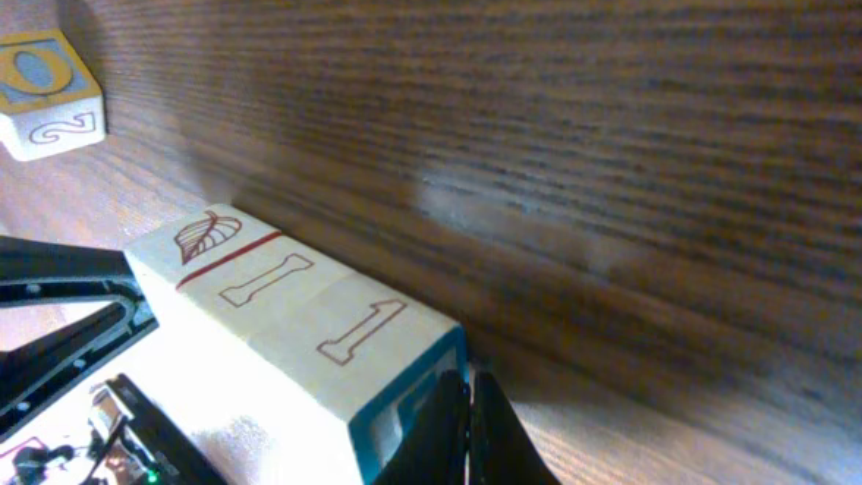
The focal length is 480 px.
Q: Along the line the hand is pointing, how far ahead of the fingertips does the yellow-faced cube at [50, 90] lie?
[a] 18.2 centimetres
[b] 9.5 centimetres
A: b
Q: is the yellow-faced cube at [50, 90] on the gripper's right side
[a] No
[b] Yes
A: a
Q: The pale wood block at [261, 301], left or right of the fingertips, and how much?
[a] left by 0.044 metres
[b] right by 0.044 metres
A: a
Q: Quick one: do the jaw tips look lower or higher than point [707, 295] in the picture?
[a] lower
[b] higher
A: a
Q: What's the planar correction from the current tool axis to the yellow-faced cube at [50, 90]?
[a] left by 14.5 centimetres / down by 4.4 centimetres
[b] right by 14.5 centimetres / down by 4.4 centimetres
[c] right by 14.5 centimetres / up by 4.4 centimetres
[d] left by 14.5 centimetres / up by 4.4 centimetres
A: d
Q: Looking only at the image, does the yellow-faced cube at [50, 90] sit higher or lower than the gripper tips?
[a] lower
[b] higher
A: b
